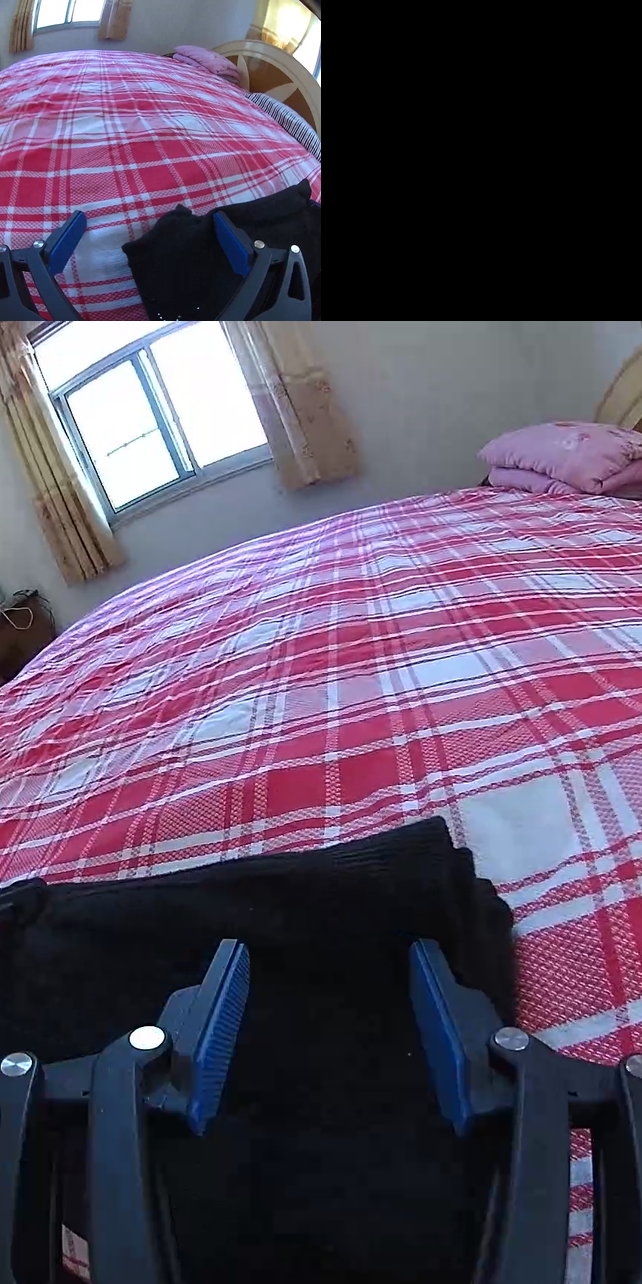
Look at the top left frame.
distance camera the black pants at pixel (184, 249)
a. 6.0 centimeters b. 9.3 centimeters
b.
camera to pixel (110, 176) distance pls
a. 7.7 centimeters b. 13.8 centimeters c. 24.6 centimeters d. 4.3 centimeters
b.
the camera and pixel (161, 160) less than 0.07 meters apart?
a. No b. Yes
a.
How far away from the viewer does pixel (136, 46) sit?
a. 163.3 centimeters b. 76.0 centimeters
a.
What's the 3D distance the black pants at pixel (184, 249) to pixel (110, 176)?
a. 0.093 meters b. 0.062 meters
a.
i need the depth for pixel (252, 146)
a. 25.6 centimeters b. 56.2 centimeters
a.
